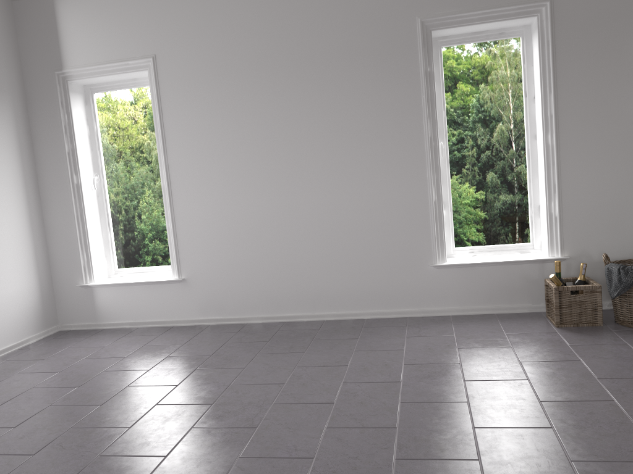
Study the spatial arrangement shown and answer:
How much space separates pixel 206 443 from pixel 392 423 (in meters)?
0.79

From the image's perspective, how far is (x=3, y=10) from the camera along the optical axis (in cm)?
417

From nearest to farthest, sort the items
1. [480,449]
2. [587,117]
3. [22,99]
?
[480,449], [587,117], [22,99]

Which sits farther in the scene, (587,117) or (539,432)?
(587,117)

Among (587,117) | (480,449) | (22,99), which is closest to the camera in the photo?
(480,449)

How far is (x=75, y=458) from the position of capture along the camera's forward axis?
7.42 ft

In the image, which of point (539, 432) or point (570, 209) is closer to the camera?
point (539, 432)

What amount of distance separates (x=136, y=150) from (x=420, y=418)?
327 cm

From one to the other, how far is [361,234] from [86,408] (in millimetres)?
2111

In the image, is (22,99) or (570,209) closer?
(570,209)

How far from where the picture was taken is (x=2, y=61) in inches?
163

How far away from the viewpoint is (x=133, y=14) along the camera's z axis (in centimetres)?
410

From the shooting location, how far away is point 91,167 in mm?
4532

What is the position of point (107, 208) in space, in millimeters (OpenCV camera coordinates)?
(-1755, -237, 4613)

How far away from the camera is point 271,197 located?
4078 mm

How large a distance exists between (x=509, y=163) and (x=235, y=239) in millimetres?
2097

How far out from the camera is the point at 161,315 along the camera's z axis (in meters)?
4.36

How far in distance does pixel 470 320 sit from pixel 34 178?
3524 millimetres

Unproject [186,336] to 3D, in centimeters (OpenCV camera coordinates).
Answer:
(-95, 73, 399)

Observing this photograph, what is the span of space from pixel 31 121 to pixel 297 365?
9.79ft

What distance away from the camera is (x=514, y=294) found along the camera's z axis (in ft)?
12.6

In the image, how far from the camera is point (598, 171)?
3634 millimetres

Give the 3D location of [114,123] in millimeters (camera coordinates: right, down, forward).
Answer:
(-1672, -942, 4528)
